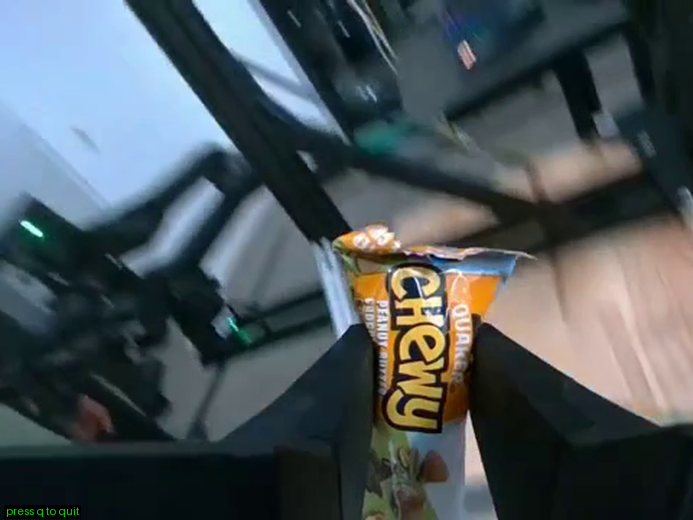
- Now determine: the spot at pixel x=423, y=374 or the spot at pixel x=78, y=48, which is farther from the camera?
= spot at pixel x=78, y=48
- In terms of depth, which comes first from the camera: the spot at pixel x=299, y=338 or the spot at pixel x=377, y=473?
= spot at pixel x=377, y=473
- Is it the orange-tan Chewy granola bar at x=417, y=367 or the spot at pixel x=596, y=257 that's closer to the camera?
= orange-tan Chewy granola bar at x=417, y=367
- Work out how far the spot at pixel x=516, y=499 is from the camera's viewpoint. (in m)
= 0.071
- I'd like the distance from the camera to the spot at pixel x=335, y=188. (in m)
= 0.474
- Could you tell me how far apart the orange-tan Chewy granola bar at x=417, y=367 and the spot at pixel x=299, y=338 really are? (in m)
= 0.551
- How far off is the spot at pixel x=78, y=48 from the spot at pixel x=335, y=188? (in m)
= 2.650
